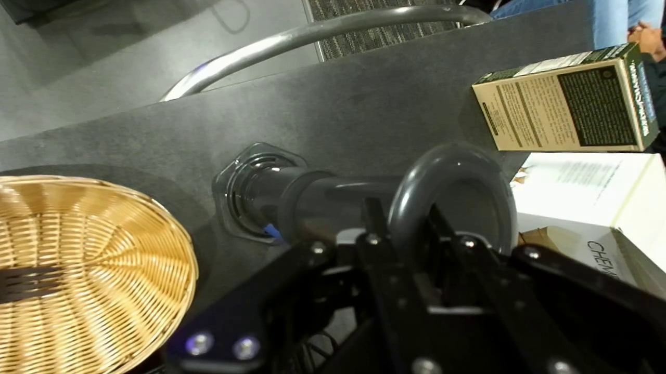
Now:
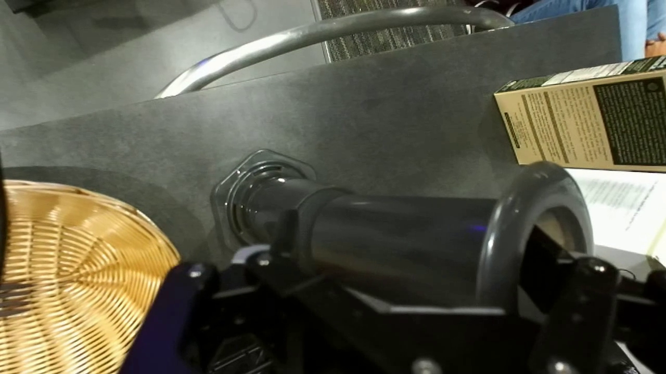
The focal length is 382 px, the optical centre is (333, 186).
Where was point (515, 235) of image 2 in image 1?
moved
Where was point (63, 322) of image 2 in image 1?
[90, 301]
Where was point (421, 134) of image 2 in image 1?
[405, 125]
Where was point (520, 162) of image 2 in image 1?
[499, 148]
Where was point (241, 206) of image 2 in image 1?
[240, 193]
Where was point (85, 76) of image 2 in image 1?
[86, 82]
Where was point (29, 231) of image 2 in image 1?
[57, 222]
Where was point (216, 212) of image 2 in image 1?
[218, 199]
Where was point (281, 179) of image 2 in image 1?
[275, 169]
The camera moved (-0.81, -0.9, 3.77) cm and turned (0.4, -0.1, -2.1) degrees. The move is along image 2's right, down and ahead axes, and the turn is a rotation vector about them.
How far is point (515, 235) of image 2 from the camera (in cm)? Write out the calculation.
Match in image 1: it moved, so can't triangulate
Depth by eye: about 12.8 cm
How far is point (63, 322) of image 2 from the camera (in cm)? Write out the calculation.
Match in image 1: (90, 301)
Lens distortion: small
Corrected for the turn = (90, 301) rotated by (-0.4, 0.1, 2.1) degrees = (86, 295)
Shift in y = 295 - 322 = -27 px
Pixels from centre = 295 - 186 = 109 px
Depth = (focal length * move down - pixels from centre * move ahead) / shift = (382 * (-0.9) - 109 * 3.77) / (-27) = (-343.8 - 410.93) / (-27) = -754.73 / (-27) = 28.0 cm
